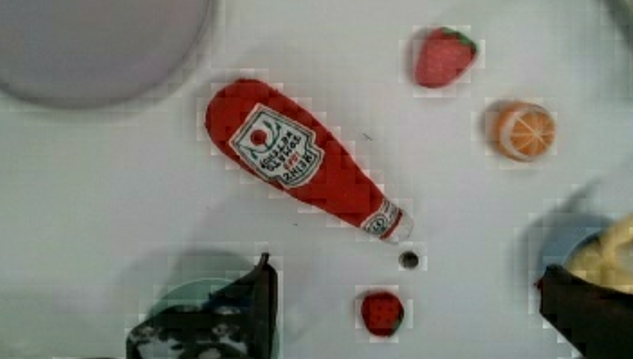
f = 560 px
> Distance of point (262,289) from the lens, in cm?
13.4
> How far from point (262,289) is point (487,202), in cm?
40.5
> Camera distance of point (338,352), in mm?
493
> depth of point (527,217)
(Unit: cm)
50.0
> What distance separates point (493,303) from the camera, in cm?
48.9
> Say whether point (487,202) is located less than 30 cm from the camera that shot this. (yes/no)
no
